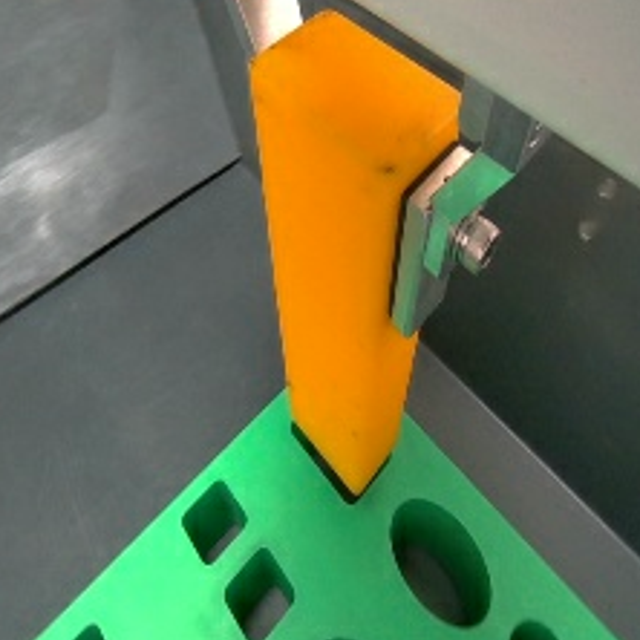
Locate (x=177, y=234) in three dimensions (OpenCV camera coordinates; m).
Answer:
(-0.134, -0.060, 0.427)

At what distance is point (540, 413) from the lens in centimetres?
29.4

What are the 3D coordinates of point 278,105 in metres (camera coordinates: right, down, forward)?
(-0.012, -0.046, 0.129)

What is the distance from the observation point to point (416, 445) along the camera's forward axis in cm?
25.5

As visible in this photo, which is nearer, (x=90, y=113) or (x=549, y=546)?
(x=549, y=546)

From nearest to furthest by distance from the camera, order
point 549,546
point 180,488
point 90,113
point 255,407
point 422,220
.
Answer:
point 422,220 < point 549,546 < point 180,488 < point 255,407 < point 90,113

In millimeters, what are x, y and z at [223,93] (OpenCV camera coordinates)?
(-100, -176, 468)

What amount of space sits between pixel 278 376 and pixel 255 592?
124mm

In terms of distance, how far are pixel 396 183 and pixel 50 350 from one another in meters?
0.347

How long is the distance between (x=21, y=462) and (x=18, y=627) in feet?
0.282

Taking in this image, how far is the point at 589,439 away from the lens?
27.4cm

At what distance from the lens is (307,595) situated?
21.8cm

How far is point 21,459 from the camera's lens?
316 millimetres

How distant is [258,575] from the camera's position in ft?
0.796

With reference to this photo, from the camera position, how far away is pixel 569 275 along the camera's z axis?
260 millimetres

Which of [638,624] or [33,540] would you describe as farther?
[33,540]

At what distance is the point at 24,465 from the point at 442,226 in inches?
12.76

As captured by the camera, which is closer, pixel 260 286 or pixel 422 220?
pixel 422 220

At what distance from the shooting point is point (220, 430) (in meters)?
0.321

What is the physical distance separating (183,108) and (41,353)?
217 millimetres

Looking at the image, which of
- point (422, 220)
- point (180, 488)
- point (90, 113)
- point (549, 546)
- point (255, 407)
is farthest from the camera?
point (90, 113)

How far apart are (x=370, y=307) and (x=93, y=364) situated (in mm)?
287

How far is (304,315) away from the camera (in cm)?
18.3
